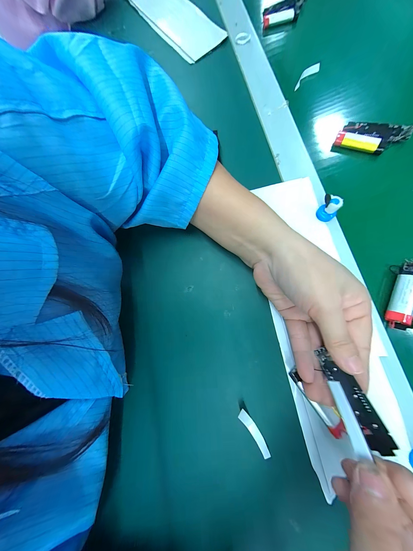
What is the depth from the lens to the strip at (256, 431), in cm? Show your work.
Edges: (240, 410), (270, 457)
True size across the view ≈ 5.1 cm
Size in the image = sqrt((270 - 240)^2 + (457 - 410)^2) = 56 px
Focal length ≈ 180 px
Depth = focal length * true size / size in the image = 180 * 5.1 / 56 = 16.4 cm
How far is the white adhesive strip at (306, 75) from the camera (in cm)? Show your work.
Edges: (294, 87), (320, 65)
True size across the view ≈ 4.8 cm
Size in the image = sqrt((320 - 294)^2 + (87 - 65)^2) = 34 px
Depth = focal length * true size / size in the image = 180 * 4.8 / 34 = 25.4 cm
